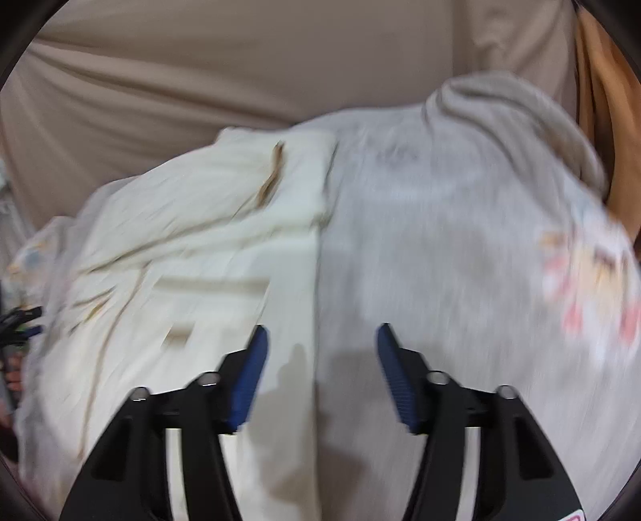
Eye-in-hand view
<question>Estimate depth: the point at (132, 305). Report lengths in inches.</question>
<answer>Approx. 8.4 in.</answer>
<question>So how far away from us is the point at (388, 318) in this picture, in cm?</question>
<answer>Approx. 17.1 cm.</answer>
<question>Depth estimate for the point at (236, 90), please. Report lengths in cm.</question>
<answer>Approx. 34.2 cm.</answer>
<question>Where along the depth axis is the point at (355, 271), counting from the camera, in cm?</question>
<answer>Approx. 20.1 cm.</answer>
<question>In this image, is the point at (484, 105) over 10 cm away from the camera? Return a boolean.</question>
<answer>True</answer>
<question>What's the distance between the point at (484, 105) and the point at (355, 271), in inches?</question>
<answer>Approx. 12.3 in.</answer>
